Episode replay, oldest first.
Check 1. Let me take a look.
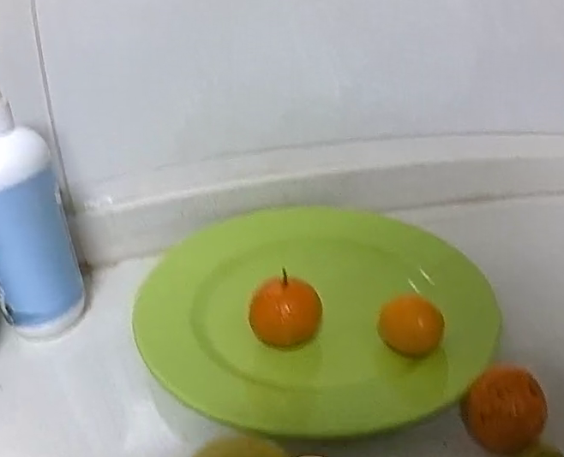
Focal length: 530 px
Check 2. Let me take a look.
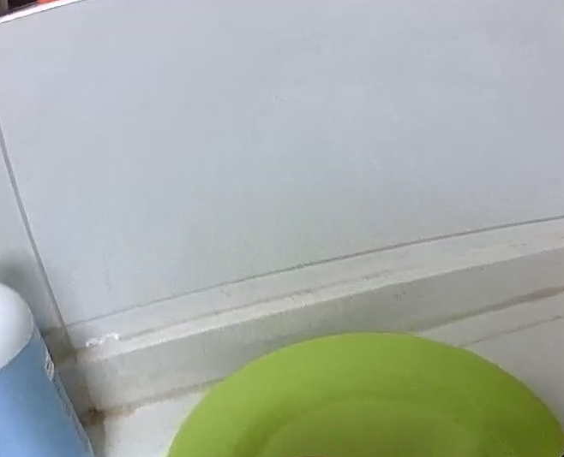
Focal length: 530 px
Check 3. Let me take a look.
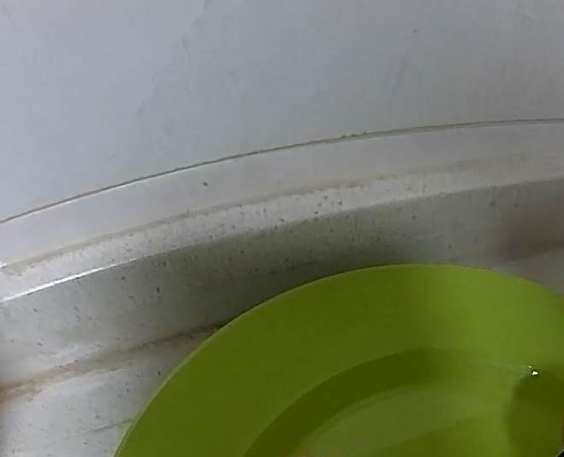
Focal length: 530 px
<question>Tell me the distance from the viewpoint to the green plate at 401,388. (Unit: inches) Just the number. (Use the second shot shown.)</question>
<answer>11.8</answer>
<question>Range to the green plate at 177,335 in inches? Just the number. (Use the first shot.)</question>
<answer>11.4</answer>
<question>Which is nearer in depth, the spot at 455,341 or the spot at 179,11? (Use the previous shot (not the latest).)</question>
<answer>spot at 179,11</answer>
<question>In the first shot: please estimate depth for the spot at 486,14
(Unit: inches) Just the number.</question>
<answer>15.9</answer>
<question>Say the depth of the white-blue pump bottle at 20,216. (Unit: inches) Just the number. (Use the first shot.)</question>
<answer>10.7</answer>
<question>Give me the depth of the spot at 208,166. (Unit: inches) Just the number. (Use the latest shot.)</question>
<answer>6.6</answer>
